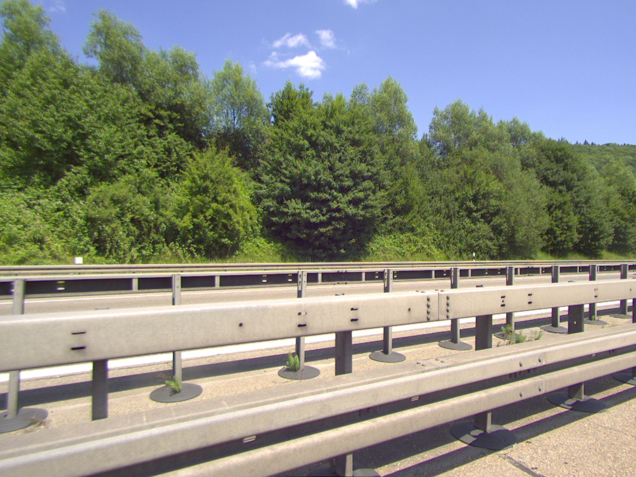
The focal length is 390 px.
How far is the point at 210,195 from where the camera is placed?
23628 mm

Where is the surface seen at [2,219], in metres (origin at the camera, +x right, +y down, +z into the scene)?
(-15.10, -0.89, 19.20)

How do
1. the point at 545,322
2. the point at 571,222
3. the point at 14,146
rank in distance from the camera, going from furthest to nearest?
the point at 571,222, the point at 14,146, the point at 545,322

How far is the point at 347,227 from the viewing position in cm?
2675

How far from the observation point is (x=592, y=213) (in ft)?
143

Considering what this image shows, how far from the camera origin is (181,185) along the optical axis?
81.1 feet

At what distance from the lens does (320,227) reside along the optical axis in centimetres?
2475

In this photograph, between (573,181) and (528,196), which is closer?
(528,196)

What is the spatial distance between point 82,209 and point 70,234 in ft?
4.74

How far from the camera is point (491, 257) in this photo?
28.6m

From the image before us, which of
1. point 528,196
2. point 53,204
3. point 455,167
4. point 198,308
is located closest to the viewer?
point 198,308

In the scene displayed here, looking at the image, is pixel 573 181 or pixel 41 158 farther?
pixel 573 181

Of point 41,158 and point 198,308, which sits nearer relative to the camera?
point 198,308

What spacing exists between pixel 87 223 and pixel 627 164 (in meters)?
66.5

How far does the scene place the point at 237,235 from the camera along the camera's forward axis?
24.5 metres

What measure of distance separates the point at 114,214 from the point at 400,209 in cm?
2083

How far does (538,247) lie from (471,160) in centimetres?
1271

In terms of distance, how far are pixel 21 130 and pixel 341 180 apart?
697 inches

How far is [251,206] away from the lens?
27.0m

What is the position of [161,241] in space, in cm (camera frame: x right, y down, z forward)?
(-884, 16, 2250)

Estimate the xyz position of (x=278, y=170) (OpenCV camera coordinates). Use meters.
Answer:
(-3.11, -5.23, 31.34)

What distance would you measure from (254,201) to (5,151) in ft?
47.7

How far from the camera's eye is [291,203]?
2403 centimetres
